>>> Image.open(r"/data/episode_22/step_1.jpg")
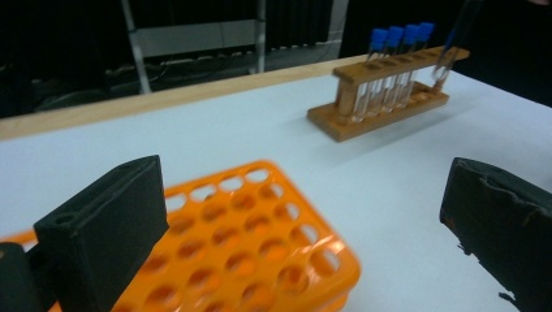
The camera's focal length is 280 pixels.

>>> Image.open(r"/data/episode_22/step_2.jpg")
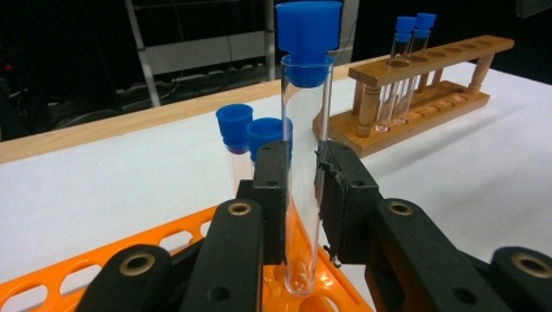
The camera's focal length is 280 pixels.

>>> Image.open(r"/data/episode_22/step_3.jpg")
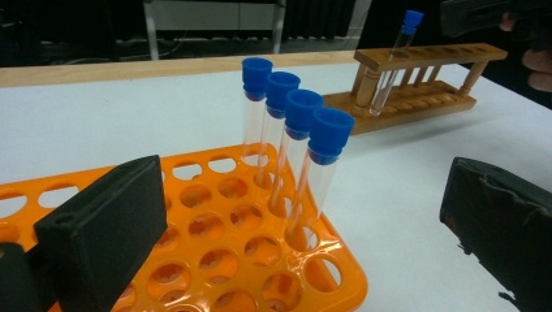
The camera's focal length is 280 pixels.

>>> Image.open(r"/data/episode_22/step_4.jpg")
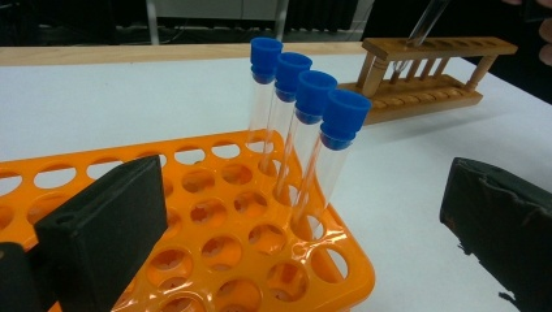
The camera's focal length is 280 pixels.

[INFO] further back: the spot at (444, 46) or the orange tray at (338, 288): the spot at (444, 46)
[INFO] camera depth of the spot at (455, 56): 31.1 cm
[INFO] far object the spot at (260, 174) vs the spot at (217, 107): the spot at (217, 107)
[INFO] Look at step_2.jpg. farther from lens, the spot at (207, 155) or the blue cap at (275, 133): the spot at (207, 155)
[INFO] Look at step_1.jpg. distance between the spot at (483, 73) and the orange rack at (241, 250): 109.3 cm
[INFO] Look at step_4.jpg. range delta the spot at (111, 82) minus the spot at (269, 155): 13.5 cm
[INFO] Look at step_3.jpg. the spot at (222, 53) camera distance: 199.7 cm
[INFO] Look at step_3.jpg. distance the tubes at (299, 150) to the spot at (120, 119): 23.0 cm
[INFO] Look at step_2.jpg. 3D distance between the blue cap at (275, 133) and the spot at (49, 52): 185.8 cm
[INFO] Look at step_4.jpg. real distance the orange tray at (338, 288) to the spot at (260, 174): 7.4 cm
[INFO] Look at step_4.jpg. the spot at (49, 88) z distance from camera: 27.4 cm
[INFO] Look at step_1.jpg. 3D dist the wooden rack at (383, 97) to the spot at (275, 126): 15.6 cm
